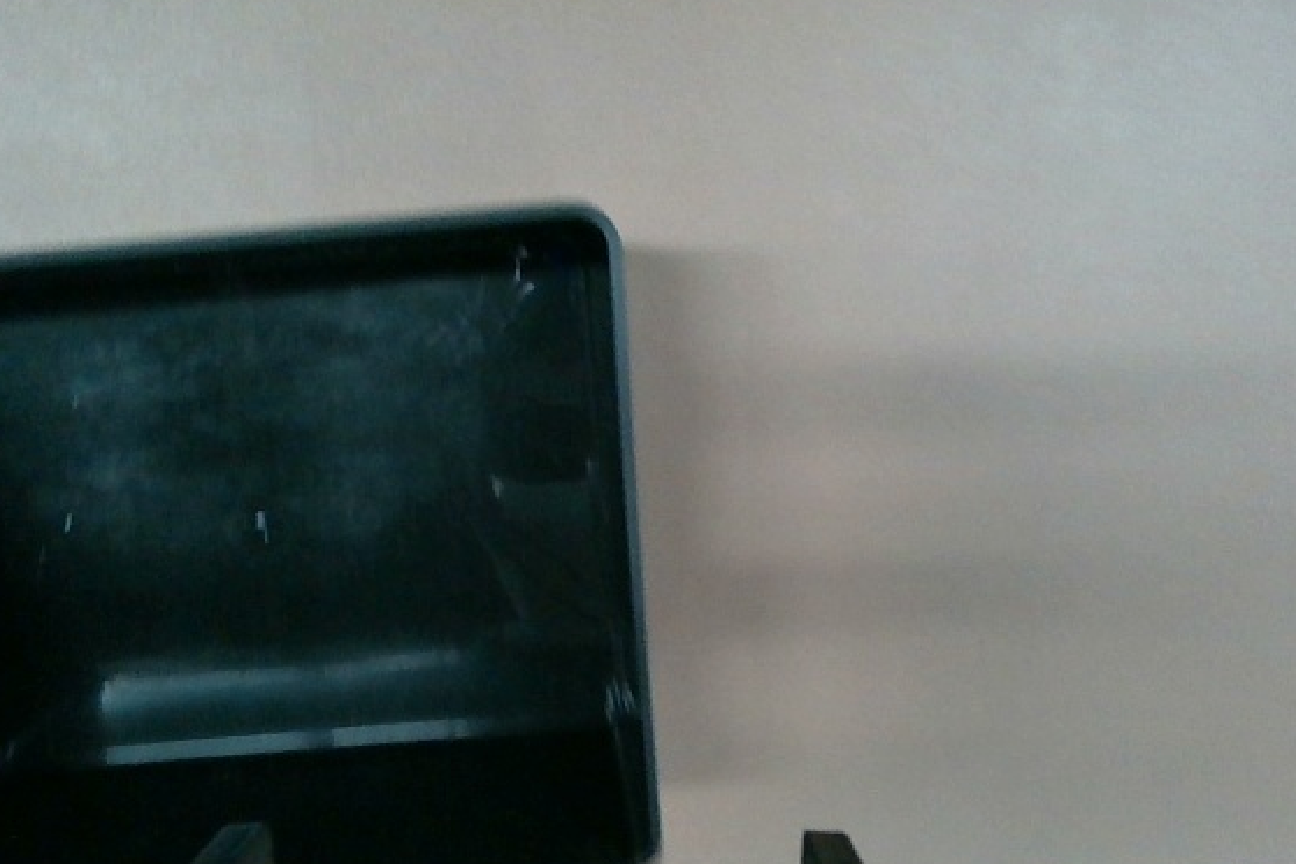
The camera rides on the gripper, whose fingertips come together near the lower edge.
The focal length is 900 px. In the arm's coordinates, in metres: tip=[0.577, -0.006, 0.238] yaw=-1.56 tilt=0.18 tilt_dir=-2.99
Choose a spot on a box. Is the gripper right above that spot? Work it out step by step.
Box: pixel (298, 593)
Where the gripper would land: (560, 503)
Error right in the image ≈ -0.118 m
Error up in the image ≈ -0.041 m
Image right, in the arm's axes = (cos(yaw), sin(yaw)) = (cos(-1.56), sin(-1.56)) = (0.011, -1.000)
Image up, in the arm's axes = (-sin(yaw), cos(yaw)) = (1.000, 0.011)
Move = error right × image right + error up × image up = -0.118 × (0.011, -1.000) + (-0.041) × (1.000, 0.011) = (-0.042, 0.118) m
Target = tip + move = (0.577, -0.006) + (-0.042, 0.118) = (0.535, 0.112) m
Distance to move = √((-0.042)² + 0.118²) = 0.125 m
Lined up (within 0.02 m)? 0.125 ≥ 0.02, so no
